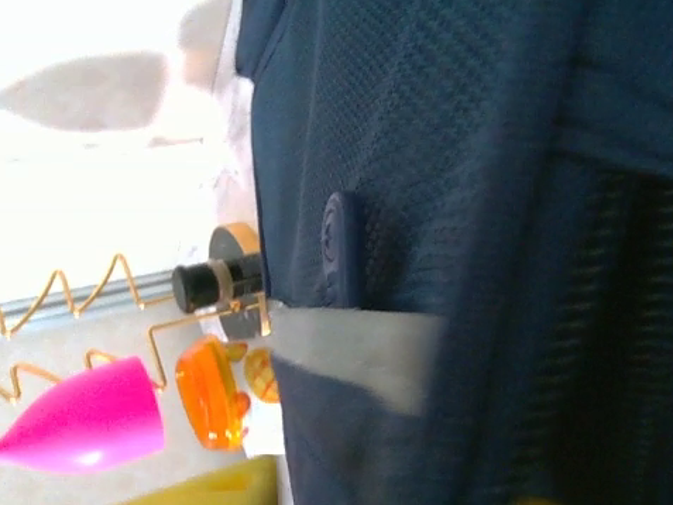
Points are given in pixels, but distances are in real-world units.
[INFO] the point at (98, 450)–the point at (112, 398) distance: 0.04 meters
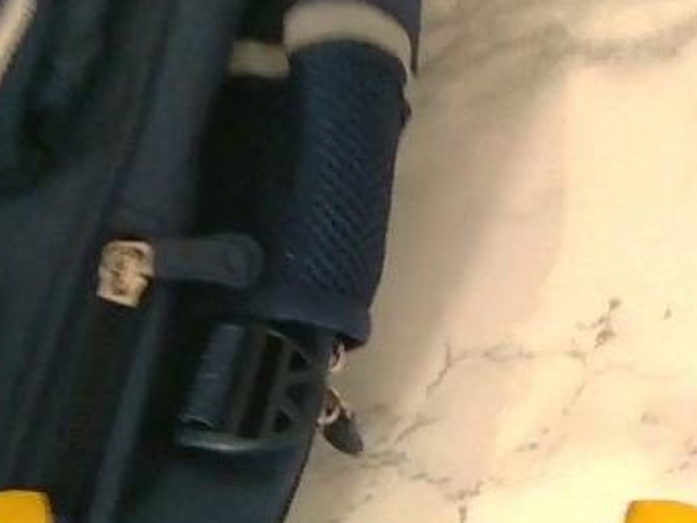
[INFO] the point at (620, 99)–the point at (437, 122) distance: 0.06 meters
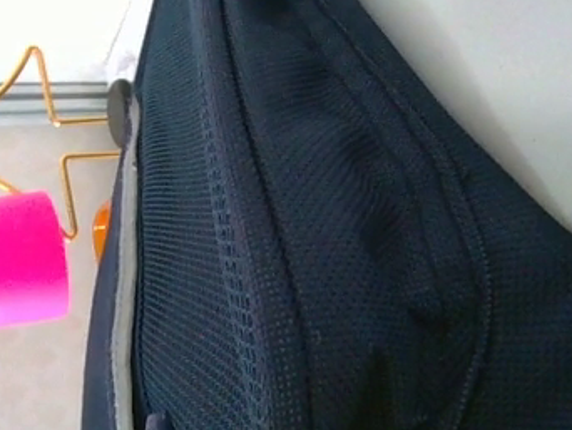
[INFO] the point at (7, 57)–the point at (84, 333) distance: 0.32 meters
